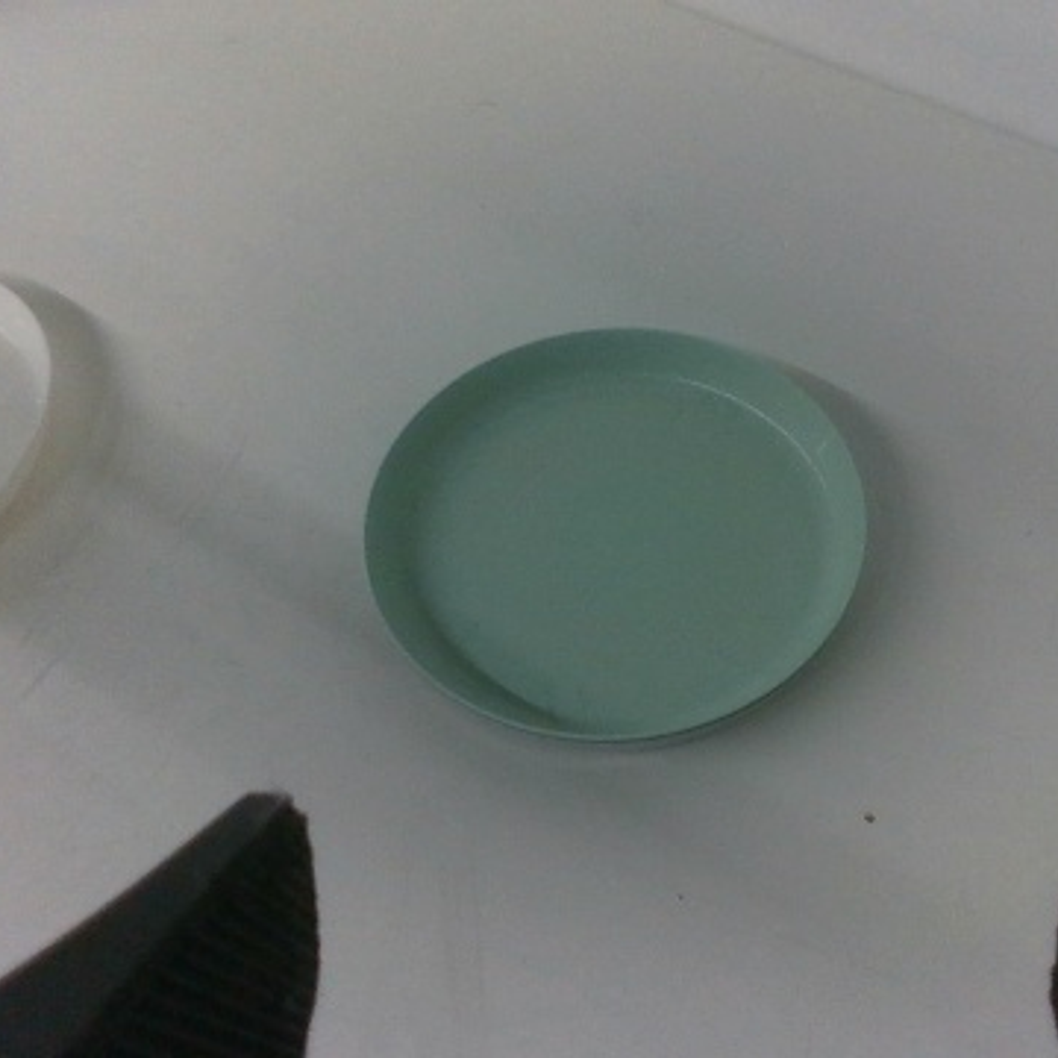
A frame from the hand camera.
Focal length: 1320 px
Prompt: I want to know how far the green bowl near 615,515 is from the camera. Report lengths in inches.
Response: 20.2 in

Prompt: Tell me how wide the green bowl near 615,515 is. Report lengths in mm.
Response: 186 mm

